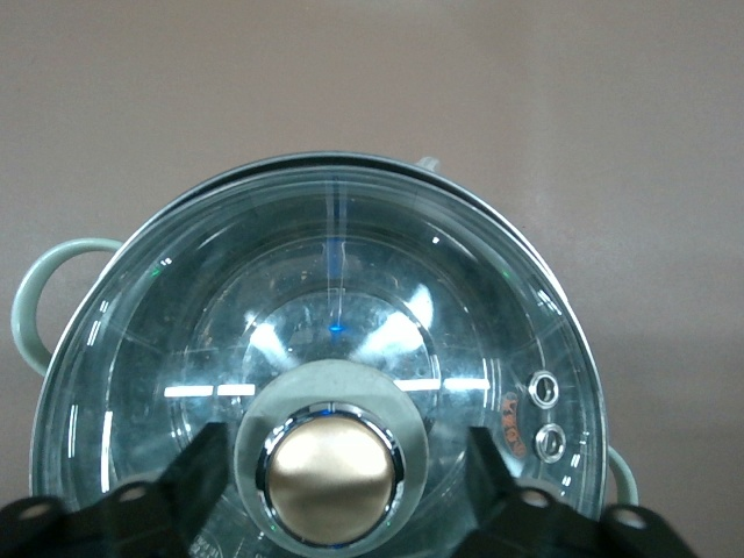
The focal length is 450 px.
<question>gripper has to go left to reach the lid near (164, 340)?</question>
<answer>yep</answer>
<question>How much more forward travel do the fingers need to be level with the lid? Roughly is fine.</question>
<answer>2 inches</answer>
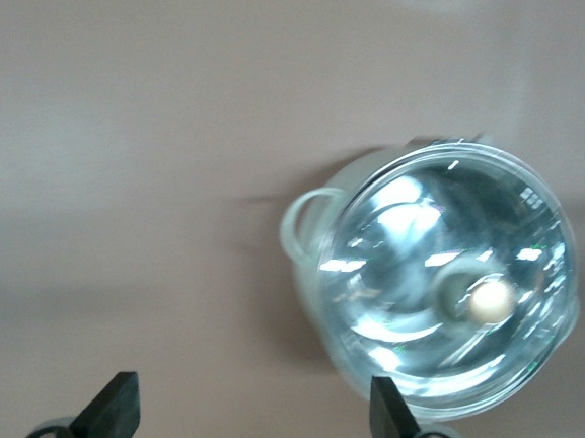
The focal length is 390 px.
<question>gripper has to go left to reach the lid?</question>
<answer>nope</answer>
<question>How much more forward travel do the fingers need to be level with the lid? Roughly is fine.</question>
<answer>8 inches</answer>
